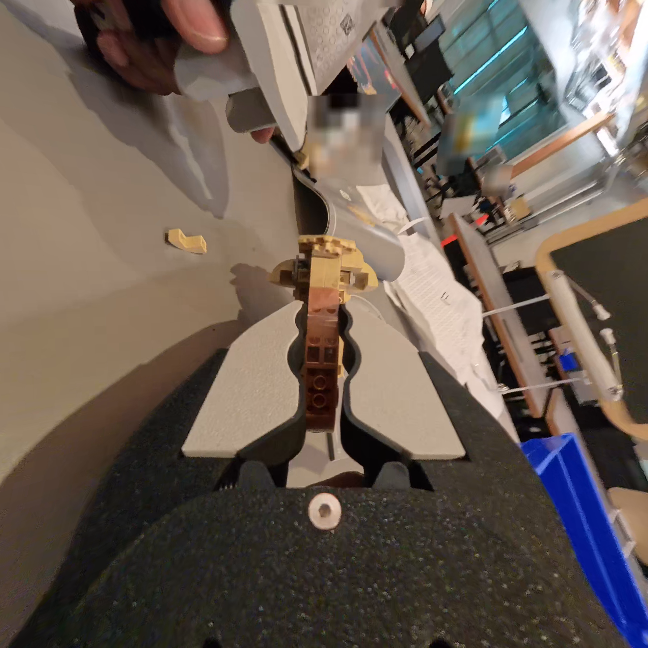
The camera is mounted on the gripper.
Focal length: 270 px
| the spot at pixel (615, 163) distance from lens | 4.90 meters |
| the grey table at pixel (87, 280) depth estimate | 0.13 meters |
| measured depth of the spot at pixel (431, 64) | 2.56 meters |
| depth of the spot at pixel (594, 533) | 0.34 meters |
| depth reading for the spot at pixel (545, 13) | 4.71 meters |
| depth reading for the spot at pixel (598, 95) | 4.66 meters |
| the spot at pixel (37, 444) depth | 0.10 meters |
